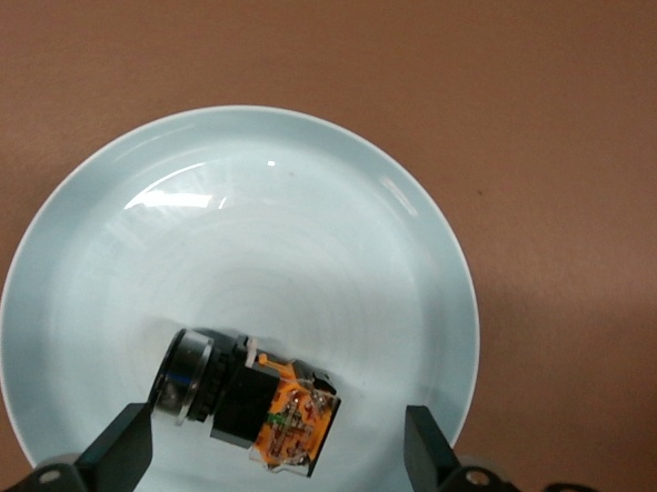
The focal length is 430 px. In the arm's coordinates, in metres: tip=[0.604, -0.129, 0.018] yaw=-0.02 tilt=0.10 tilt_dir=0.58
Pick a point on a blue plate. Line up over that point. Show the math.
Blue plate: pixel (258, 240)
Where the gripper would land: (277, 428)
Offset right in the picture: about -0.006 m
Offset up in the picture: about 0.073 m
Picture right, in the arm's axes = (cos(yaw), sin(yaw)) = (cos(-0.02), sin(-0.02)) = (1.000, -0.020)
Picture up, in the arm's axes = (-sin(yaw), cos(yaw)) = (0.020, 1.000)
Move = offset right * picture right + offset up * picture up = -0.006 * (1.000, -0.020) + 0.073 * (0.020, 1.000) = (-0.005, 0.073) m
Goal = tip + move = (0.604, -0.129) + (-0.005, 0.073) = (0.599, -0.056) m
Length of the move = sqrt((-0.005)^2 + 0.073^2) = 0.073 m
Lined up to begin with (within 0.02 m)? 0.073 >= 0.02, so no
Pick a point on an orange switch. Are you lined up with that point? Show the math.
Orange switch: pixel (251, 403)
Where the gripper would land: (277, 428)
Offset right in the picture: about -0.009 m
Offset up in the picture: about 0.013 m
Picture right, in the arm's axes = (cos(yaw), sin(yaw)) = (cos(-0.02), sin(-0.02)) = (1.000, -0.020)
Picture up, in the arm's axes = (-sin(yaw), cos(yaw)) = (0.020, 1.000)
Move = offset right * picture right + offset up * picture up = -0.009 * (1.000, -0.020) + 0.013 * (0.020, 1.000) = (-0.009, 0.013) m
Goal = tip + move = (0.604, -0.129) + (-0.009, 0.013) = (0.595, -0.116) m
Length of the move = sqrt((-0.009)^2 + 0.013^2) = 0.016 m
Lined up (within 0.02 m)? 0.016 < 0.02, so yes
